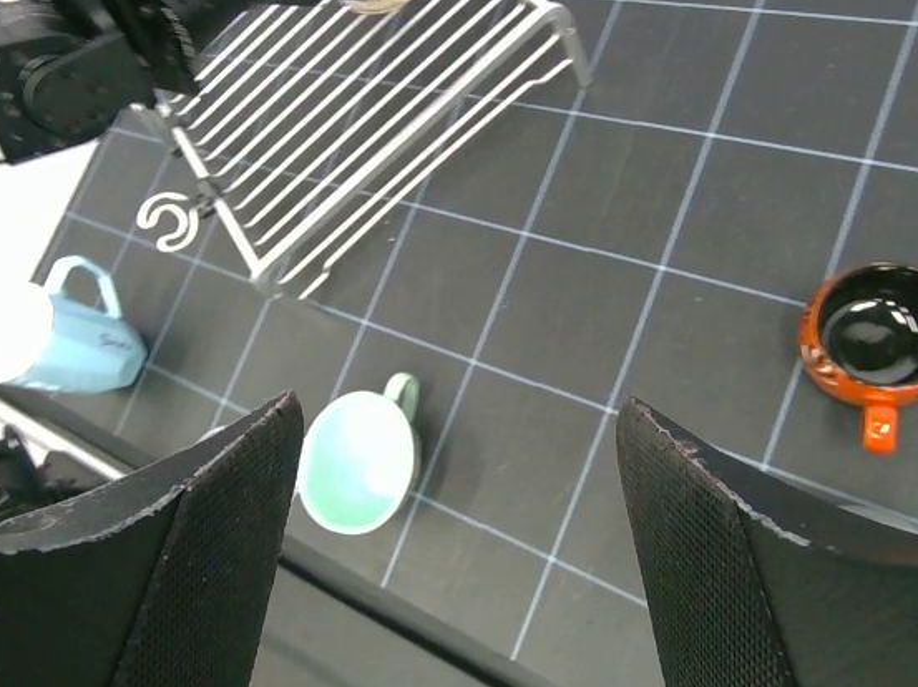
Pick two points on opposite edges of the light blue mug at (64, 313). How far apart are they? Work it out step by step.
Real size ≈ 11.4 cm
Edges: (59, 390), (69, 257)
Size in the image = √((69 - 59)² + (390 - 257)²) = 133 px
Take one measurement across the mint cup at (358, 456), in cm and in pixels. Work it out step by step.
Real size ≈ 9.6 cm
Edges: (357, 535), (360, 392)
Size in the image = √((360 - 357)² + (535 - 392)²) = 143 px
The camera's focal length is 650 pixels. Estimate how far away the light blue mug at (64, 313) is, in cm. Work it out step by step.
Distance = focal length × real size / size in the image = 650 × 11.4 / 133 = 55.7 cm
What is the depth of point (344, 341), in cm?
54.1
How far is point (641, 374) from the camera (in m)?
0.447
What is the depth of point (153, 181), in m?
0.679
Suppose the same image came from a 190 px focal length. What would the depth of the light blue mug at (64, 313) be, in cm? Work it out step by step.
Distance = focal length × real size / size in the image = 190 × 11.4 / 133 = 16.3 cm
